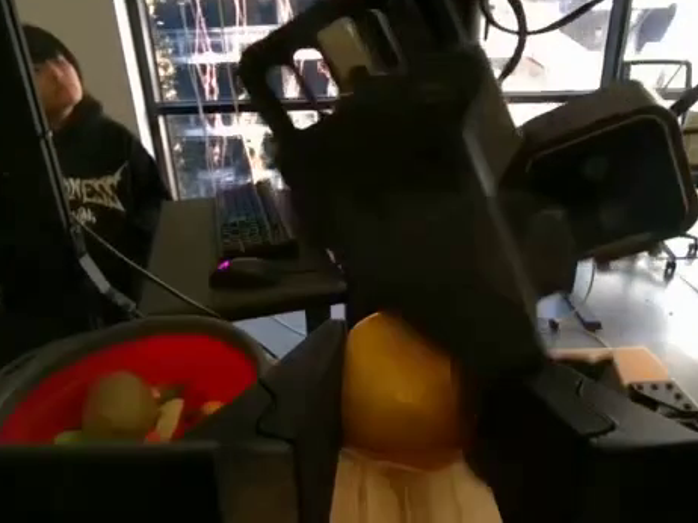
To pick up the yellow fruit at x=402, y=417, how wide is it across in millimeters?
20 mm
